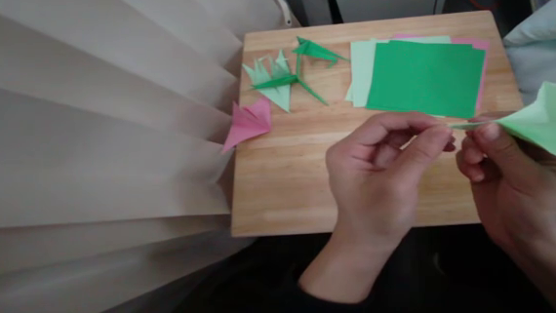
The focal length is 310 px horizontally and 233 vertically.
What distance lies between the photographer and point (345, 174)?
0.20 m

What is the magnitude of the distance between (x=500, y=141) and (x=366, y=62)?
0.32 metres

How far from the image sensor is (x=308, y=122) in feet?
1.45

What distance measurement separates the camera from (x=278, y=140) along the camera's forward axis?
17.86 inches

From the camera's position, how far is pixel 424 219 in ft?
1.17

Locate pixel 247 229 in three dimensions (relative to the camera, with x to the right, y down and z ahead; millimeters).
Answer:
(-33, 119, 441)

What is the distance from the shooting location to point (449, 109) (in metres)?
0.36

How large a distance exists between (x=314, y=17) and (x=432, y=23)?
0.48 m

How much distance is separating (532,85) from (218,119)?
0.45m

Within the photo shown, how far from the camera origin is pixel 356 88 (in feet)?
1.38

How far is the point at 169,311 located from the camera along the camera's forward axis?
0.40m

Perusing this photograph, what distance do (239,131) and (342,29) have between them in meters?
0.26

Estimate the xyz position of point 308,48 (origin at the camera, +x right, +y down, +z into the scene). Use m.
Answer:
(0.039, -0.204, 0.426)

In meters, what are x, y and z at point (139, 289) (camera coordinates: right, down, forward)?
(-0.110, 0.147, 0.341)

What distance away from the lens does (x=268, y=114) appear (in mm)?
465

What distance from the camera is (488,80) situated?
35.7 cm

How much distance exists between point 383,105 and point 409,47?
0.423 feet
